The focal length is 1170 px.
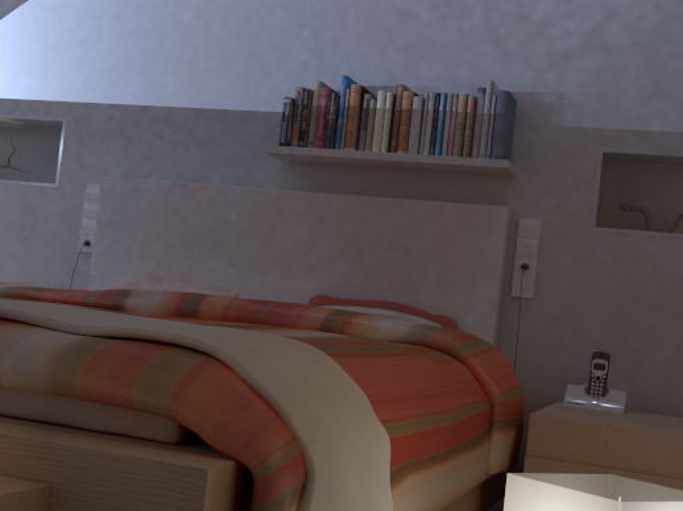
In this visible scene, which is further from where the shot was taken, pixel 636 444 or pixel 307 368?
pixel 636 444

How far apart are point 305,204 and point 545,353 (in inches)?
41.0

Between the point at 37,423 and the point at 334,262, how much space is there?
2846mm

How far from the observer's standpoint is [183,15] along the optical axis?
478 centimetres

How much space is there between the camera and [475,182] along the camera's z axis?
4.40 meters

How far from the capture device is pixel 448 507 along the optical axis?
117 inches

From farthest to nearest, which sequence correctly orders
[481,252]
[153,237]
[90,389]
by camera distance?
[153,237] → [481,252] → [90,389]

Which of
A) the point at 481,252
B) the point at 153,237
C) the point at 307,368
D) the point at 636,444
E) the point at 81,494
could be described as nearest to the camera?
the point at 81,494

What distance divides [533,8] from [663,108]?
60 cm

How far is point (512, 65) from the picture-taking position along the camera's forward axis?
14.4 ft

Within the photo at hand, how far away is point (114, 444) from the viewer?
4.90 ft

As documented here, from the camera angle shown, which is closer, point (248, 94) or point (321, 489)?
point (321, 489)

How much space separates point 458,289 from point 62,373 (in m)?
2.85

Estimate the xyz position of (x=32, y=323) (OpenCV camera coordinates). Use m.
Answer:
(-0.46, 0.10, 1.72)

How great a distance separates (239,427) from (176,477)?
124mm

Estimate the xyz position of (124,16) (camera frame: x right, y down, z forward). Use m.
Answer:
(-0.91, -1.01, 4.86)

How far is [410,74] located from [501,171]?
0.55 metres

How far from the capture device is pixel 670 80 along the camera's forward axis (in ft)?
13.9

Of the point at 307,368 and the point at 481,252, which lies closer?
the point at 307,368

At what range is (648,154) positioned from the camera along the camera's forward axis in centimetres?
425

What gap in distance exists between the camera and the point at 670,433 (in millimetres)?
3254

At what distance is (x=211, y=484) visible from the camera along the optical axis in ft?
4.60

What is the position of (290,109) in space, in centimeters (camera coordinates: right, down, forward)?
(-19, -55, 439)
